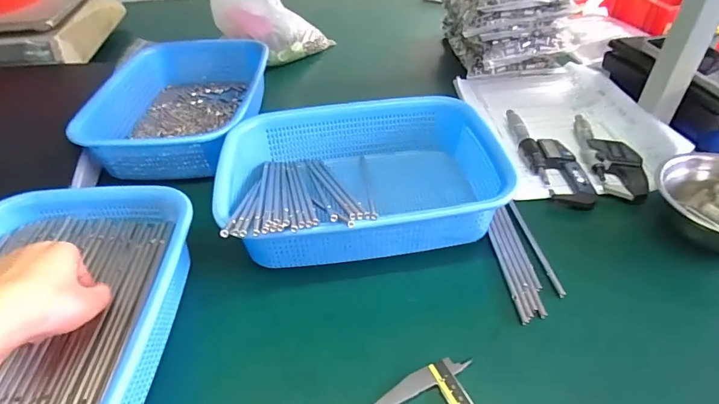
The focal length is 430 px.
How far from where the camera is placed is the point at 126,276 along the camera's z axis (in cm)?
37.6

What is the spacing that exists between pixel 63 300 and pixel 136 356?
60 mm

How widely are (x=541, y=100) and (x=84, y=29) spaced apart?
2.513 ft

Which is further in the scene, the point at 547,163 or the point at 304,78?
the point at 304,78

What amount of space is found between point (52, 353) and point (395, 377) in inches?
10.41

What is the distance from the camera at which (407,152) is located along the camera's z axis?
552 millimetres

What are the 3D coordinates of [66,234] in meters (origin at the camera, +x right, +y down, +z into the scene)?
(-0.278, 0.031, 0.408)

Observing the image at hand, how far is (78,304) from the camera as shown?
297 millimetres

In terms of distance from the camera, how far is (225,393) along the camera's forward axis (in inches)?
13.49

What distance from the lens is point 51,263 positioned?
0.296 meters

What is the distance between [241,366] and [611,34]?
712 millimetres

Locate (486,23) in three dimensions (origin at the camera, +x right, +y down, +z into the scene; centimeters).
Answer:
(18.2, -25.6, 61.8)

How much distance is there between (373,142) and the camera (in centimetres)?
54.0

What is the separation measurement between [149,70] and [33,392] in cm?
48.7

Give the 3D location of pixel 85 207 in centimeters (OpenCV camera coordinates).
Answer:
(-26.9, 0.6, 42.4)

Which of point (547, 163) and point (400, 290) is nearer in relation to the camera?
point (400, 290)

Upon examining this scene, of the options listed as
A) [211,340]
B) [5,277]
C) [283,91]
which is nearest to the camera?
[5,277]

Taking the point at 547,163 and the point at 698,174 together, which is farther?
the point at 547,163

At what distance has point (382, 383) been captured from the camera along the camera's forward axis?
0.336 metres

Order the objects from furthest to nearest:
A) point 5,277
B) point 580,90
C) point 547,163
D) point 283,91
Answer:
1. point 283,91
2. point 580,90
3. point 547,163
4. point 5,277

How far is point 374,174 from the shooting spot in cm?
51.8

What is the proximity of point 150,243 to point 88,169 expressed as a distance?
193 millimetres

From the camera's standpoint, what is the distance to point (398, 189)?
1.618 ft
